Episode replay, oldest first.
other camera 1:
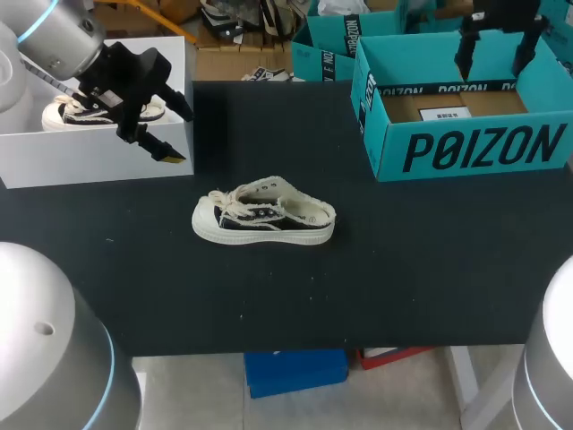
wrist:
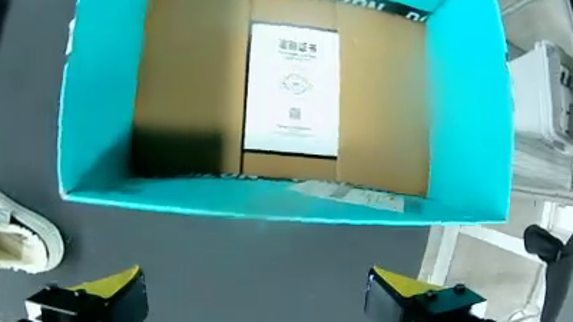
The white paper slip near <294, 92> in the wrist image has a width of 0.114 metres.
